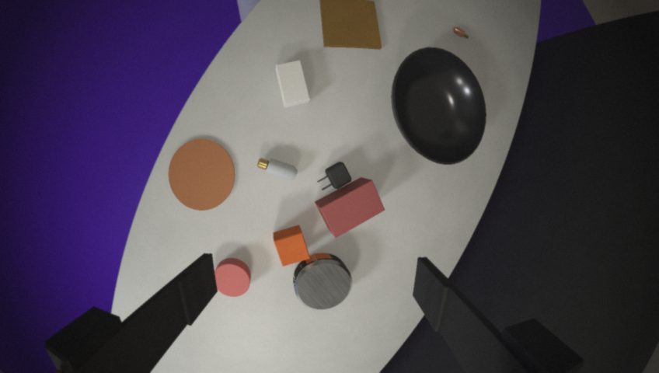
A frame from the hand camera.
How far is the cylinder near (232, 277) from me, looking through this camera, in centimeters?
The camera is 32.3 centimeters from the cylinder near (232, 277).

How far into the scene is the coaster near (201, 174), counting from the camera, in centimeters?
The camera is 31.6 centimeters from the coaster near (201, 174).

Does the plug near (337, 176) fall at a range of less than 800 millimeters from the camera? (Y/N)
Y

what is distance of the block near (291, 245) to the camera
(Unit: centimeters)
Roughly 31.9 centimeters from the viewpoint.

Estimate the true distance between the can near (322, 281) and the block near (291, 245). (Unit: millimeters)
Roughly 72 millimeters.

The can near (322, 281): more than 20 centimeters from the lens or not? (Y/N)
Y

